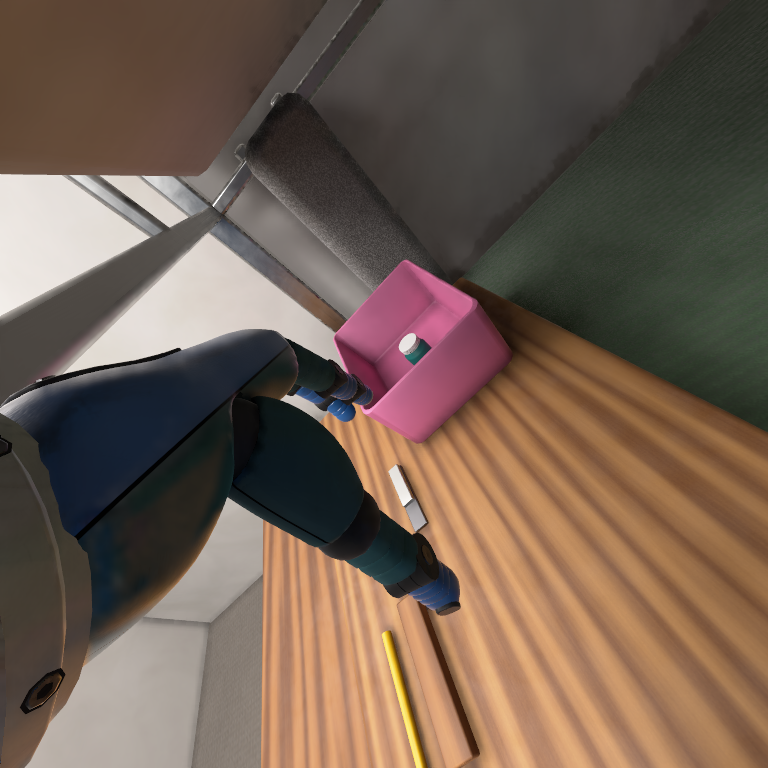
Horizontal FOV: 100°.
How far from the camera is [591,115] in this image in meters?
1.170

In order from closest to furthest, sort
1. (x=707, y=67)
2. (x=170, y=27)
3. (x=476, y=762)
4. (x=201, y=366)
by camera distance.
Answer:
(x=201, y=366) < (x=170, y=27) < (x=476, y=762) < (x=707, y=67)

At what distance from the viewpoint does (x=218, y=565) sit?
1843mm

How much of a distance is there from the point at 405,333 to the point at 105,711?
2.293m

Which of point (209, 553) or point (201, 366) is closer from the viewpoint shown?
point (201, 366)

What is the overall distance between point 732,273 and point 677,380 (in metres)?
0.233

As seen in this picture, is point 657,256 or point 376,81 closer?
point 657,256

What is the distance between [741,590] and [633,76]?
1.635 meters

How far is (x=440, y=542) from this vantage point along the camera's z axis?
20.94 inches

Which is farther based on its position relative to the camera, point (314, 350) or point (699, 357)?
point (314, 350)

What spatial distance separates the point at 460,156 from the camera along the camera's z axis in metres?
1.112

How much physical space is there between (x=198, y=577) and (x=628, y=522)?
7.245 feet

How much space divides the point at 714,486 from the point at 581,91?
1405 millimetres

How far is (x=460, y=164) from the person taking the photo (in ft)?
3.692

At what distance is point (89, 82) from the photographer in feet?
0.663

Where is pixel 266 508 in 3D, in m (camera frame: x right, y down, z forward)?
(-0.030, 0.032, 0.083)

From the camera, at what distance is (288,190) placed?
0.829 metres

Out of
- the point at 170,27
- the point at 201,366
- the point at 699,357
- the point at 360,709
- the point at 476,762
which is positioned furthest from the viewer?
the point at 699,357

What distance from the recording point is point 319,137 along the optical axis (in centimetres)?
79.0

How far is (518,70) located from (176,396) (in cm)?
147.6

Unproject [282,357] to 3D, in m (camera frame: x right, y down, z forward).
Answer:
(-0.036, -0.009, 0.115)

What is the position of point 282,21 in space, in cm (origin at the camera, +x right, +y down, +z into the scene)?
(-15.6, -55.8, 49.5)

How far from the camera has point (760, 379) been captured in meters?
0.487
